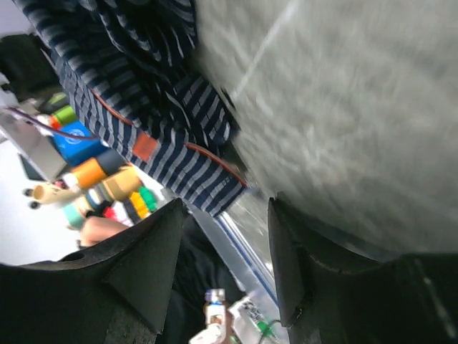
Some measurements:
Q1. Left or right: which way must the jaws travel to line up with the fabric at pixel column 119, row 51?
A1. Left

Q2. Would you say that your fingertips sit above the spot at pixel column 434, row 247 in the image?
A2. Yes

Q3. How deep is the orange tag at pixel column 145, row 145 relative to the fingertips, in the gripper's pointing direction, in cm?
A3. 2 cm

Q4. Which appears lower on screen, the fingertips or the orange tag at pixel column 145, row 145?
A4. The fingertips

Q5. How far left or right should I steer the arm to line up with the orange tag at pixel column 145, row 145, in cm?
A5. 4 cm left

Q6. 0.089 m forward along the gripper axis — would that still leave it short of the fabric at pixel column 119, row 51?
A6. No

